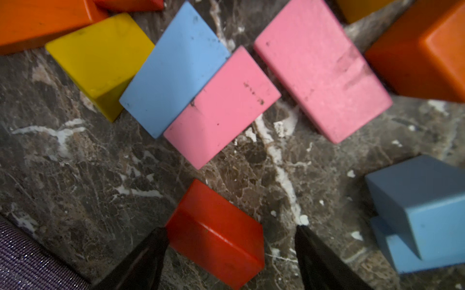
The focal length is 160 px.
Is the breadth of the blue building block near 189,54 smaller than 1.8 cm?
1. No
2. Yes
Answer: 1
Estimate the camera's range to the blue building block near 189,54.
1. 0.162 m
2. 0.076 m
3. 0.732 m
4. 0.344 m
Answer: 2
